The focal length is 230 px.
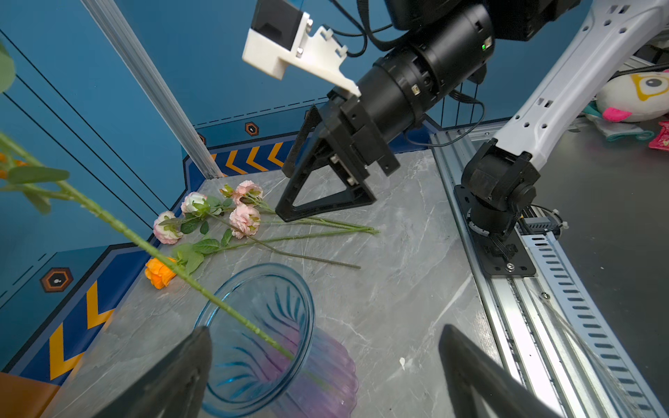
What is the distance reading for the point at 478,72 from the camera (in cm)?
19.6

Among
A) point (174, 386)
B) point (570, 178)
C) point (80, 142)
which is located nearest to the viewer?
point (174, 386)

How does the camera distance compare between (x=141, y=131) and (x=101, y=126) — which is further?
(x=141, y=131)

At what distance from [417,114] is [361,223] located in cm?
33.2

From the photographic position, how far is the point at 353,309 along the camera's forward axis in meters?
0.389

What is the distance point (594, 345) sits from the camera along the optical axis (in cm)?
29.1

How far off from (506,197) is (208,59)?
0.710m

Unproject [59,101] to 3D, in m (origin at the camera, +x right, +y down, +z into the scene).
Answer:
(-0.539, -0.194, 0.473)

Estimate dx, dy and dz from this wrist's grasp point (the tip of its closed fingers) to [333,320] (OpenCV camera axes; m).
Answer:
(0.013, 0.127, 0.290)

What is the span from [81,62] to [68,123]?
0.447 feet

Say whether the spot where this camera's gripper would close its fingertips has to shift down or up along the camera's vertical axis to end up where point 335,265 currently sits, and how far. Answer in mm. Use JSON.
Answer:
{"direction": "down", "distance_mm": 59}

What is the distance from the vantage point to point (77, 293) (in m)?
0.479

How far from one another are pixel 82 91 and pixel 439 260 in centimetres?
80.5

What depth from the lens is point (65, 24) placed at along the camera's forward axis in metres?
0.491

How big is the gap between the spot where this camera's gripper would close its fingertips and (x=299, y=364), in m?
0.078

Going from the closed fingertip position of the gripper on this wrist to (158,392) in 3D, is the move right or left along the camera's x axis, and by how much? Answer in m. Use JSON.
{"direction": "left", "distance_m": 0.045}

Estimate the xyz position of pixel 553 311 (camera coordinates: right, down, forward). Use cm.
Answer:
(31.2, 13.7, 32.1)

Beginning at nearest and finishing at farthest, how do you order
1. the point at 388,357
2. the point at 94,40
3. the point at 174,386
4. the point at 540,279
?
the point at 174,386
the point at 388,357
the point at 540,279
the point at 94,40

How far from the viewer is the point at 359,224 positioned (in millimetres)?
507

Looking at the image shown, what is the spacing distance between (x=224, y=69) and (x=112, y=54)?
0.259 m

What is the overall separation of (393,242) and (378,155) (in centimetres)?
30.9

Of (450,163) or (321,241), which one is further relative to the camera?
(450,163)

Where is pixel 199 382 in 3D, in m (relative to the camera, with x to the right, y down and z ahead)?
(-0.045, 0.060, 0.084)

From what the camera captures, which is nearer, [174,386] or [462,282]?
[174,386]

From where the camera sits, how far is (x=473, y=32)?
17.1cm

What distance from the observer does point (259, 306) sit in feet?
0.705

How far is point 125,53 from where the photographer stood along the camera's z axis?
1.938ft
